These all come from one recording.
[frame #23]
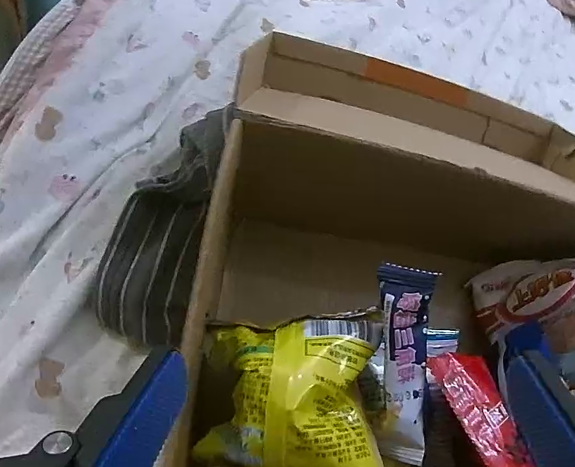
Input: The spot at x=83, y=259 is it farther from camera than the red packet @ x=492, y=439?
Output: yes
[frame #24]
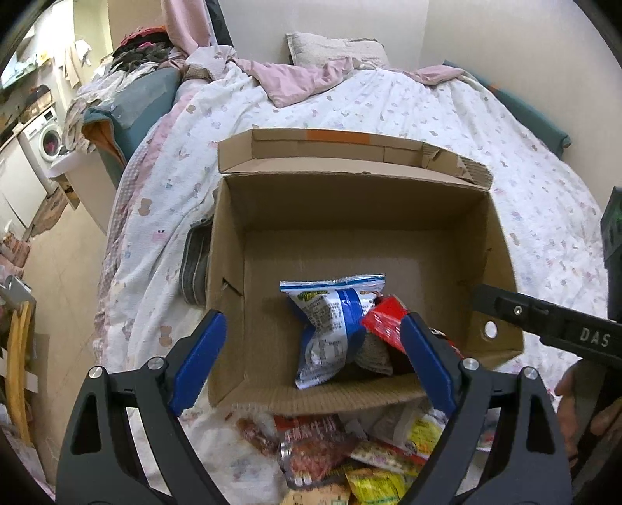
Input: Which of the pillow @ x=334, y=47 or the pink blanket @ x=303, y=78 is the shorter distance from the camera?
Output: the pink blanket
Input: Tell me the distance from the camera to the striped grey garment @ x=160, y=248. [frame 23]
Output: approx. 25.9 cm
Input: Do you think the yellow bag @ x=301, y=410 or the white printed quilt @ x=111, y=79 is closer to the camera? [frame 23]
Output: the yellow bag
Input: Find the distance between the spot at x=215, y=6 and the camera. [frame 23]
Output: approx. 45.3 cm
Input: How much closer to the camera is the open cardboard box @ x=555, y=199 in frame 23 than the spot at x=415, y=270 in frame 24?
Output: 6.7 cm
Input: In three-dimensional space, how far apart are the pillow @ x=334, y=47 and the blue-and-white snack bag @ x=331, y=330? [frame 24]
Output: approx. 152.3 cm
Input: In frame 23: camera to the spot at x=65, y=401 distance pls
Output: approx. 22.8 cm
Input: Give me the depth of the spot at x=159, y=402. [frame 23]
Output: approx. 9.6 cm
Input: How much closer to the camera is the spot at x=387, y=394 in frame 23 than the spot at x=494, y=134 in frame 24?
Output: 41.8 cm
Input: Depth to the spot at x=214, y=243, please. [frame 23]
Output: approx. 18.1 cm
